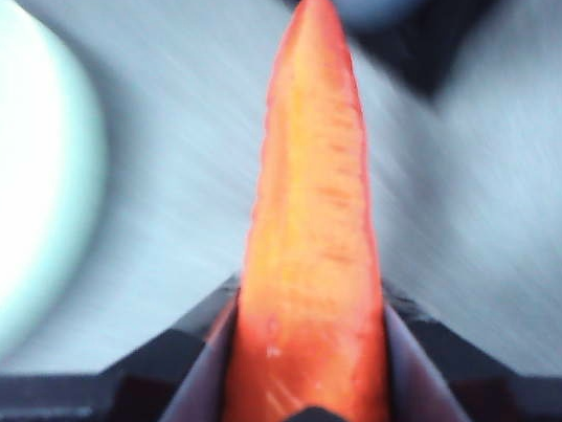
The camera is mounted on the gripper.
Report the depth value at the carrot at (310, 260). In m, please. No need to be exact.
0.10 m.

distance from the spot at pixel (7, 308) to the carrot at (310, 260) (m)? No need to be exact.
0.18 m.

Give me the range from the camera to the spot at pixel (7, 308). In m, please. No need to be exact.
0.22 m.

